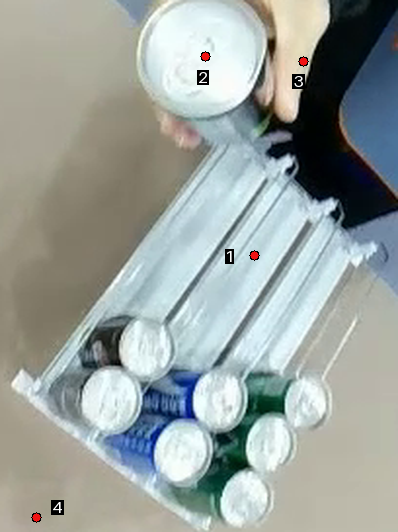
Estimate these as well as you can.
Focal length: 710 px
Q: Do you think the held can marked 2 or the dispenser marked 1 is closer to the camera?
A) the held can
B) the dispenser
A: A
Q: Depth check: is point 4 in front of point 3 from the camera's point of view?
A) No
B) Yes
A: A
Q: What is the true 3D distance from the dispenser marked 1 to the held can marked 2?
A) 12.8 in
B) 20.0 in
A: B
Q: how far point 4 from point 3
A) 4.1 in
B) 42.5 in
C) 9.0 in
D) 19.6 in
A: D
